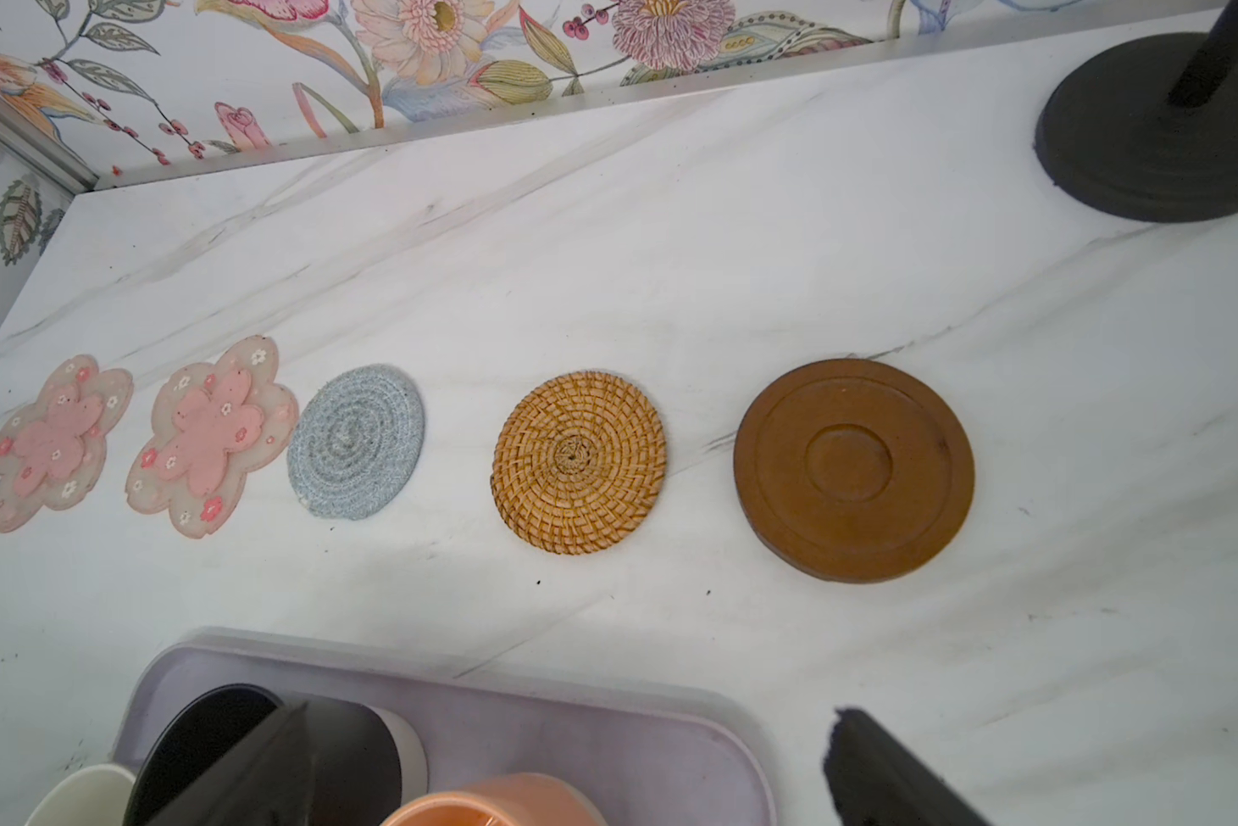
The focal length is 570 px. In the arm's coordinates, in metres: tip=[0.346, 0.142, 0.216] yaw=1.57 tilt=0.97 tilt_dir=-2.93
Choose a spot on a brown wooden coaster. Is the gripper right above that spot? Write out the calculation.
Brown wooden coaster: pixel (855, 469)
Spot straight below the gripper: (697, 748)
Error right in the picture ≈ 0.089 m
Error up in the picture ≈ 0.116 m
Picture right, in the arm's axes = (cos(yaw), sin(yaw)) = (cos(1.57), sin(1.57)) = (0.001, 1.000)
Picture up, in the arm's axes = (-sin(yaw), cos(yaw)) = (-1.000, 0.001)
Move = error right · picture right + error up · picture up = 0.089 · (0.001, 1.000) + 0.116 · (-1.000, 0.001) = (-0.116, 0.089) m
Goal = tip + move = (0.346, 0.142) + (-0.116, 0.089) = (0.230, 0.231) m
Distance to move = √((-0.116)² + 0.089²) = 0.146 m
Lined up (within 0.02 m)? 0.146 ≥ 0.02, so no
